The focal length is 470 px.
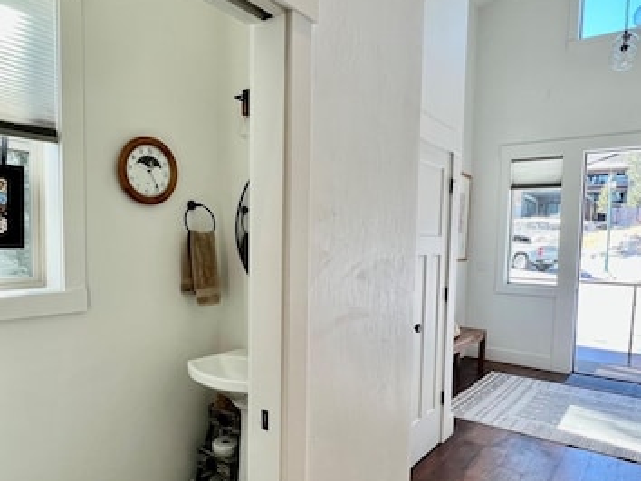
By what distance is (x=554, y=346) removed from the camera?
492cm

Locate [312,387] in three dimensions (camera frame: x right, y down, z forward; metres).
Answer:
(-0.03, 0.45, 1.37)

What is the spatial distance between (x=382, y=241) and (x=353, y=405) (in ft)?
1.96

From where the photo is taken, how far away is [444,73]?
10.2 ft

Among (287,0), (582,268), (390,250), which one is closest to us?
(287,0)

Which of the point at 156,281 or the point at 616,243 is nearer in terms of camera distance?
the point at 156,281

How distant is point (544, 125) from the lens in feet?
16.8

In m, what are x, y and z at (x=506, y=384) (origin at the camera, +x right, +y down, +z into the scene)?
(1.81, 1.42, 4.50)

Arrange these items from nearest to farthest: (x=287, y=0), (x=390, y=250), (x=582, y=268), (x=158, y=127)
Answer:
(x=287, y=0) < (x=390, y=250) < (x=158, y=127) < (x=582, y=268)

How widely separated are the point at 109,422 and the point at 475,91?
16.6 feet

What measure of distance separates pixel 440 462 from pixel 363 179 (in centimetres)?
222

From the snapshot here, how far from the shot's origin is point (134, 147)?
2.07 meters

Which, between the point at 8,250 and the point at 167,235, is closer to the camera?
the point at 8,250

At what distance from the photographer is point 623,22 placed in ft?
15.6

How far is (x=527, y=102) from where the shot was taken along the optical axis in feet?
17.1

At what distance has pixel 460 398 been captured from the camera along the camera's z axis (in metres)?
4.04

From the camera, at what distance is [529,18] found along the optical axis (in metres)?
5.24

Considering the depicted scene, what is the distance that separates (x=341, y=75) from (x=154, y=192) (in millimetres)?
1102

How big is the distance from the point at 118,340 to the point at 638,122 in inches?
194

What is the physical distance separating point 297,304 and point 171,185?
3.93 feet

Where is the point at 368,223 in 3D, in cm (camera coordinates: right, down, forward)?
(16, -5, 163)

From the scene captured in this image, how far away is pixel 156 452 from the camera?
2.14m

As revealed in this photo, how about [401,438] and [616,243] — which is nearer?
[401,438]
